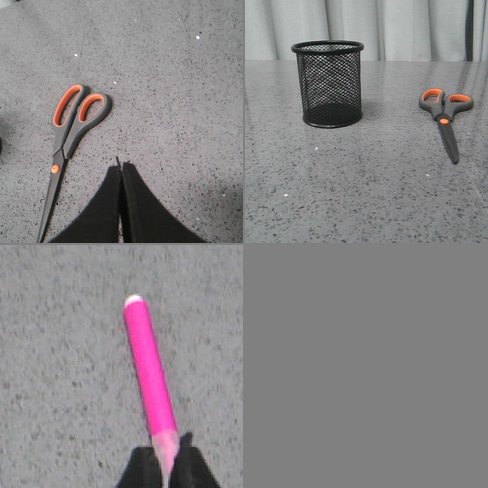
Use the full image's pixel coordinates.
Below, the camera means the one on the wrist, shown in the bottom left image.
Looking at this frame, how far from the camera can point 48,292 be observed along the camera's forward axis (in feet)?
1.179

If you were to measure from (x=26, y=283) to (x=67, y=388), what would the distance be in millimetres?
81

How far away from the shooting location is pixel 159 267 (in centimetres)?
38.8

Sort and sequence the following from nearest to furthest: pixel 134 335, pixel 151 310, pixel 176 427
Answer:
pixel 176 427
pixel 134 335
pixel 151 310

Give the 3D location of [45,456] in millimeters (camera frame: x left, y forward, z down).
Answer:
(39, 301, 47)

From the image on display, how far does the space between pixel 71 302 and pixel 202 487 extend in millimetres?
275

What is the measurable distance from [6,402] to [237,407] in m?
0.134

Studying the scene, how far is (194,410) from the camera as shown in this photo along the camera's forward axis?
1.084 ft

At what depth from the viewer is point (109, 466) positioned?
0.303m

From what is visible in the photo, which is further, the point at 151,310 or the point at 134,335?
the point at 151,310

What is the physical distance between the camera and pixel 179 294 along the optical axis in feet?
1.238

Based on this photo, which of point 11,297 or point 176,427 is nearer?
point 176,427

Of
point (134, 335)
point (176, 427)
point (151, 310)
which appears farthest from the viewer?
point (151, 310)

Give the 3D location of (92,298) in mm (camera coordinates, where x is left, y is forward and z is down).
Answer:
(19, 363, -44)

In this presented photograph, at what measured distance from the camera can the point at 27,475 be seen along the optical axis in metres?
0.294

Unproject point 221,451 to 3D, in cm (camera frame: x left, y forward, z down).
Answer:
(-5.7, 31.8, 4.8)

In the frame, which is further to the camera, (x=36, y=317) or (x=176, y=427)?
(x=36, y=317)

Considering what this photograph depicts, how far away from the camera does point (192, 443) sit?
1.042ft

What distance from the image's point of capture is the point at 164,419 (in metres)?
0.307

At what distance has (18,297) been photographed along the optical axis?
353 millimetres

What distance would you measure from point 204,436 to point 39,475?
94 millimetres

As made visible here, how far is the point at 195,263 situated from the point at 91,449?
0.536 ft

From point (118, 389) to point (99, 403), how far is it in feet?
0.048
